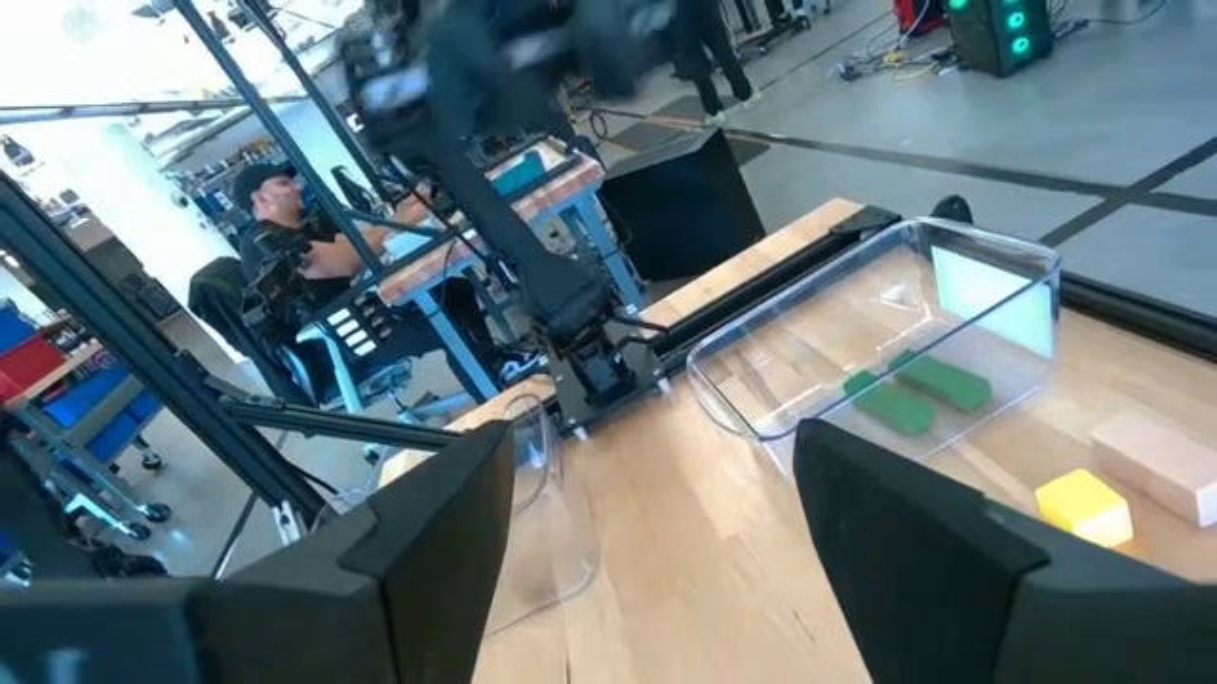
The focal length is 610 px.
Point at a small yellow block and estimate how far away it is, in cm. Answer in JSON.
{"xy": [1084, 506], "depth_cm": 32.9}
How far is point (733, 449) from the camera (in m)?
0.539
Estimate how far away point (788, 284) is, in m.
0.719
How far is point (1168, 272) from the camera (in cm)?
144.5
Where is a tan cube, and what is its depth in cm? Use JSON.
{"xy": [1147, 453], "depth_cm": 33.7}
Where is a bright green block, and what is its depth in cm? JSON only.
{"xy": [888, 401], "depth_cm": 40.4}
